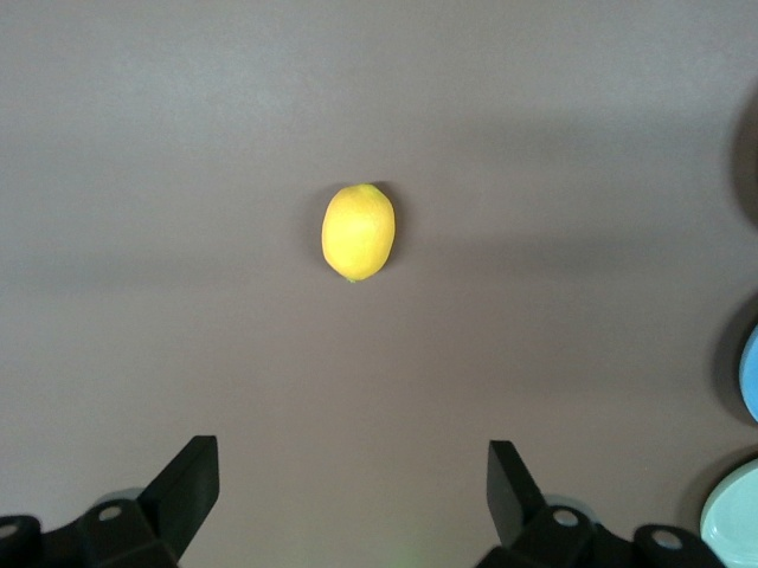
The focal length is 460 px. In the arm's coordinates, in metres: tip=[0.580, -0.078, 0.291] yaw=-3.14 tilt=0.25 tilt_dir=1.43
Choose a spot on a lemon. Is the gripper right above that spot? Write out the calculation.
Lemon: pixel (359, 219)
Spot straight below the gripper: (380, 266)
Gap right in the image ~ -0.015 m
Gap up in the image ~ 0.044 m
Image right, in the arm's axes = (cos(yaw), sin(yaw)) = (cos(-3.14), sin(-3.14)) = (-1.000, -0.002)
Image up, in the arm's axes = (-sin(yaw), cos(yaw)) = (0.002, -1.000)
Move = gap right * image right + gap up * image up = -0.015 * (-1.000, -0.002) + 0.044 * (0.002, -1.000) = (0.015, -0.044) m
New position = tip + move = (0.580, -0.078) + (0.015, -0.044) = (0.595, -0.122) m
Distance to move = sqrt(0.015**2 + (-0.044)**2) = 0.046 m
Lined up (within 0.02 m)? 0.046 >= 0.02, so no
